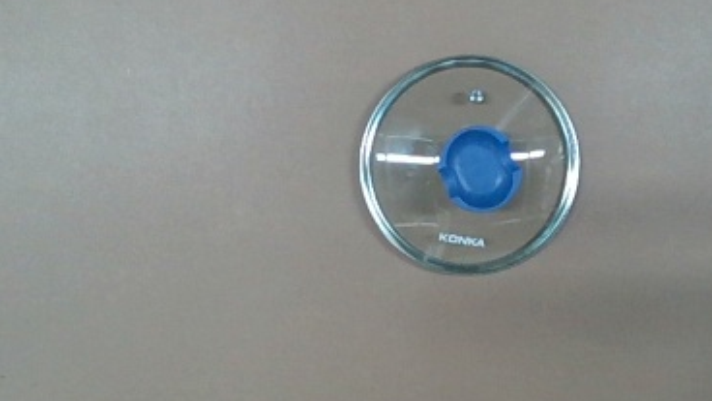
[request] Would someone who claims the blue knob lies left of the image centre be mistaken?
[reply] yes
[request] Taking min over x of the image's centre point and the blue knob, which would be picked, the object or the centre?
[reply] the centre
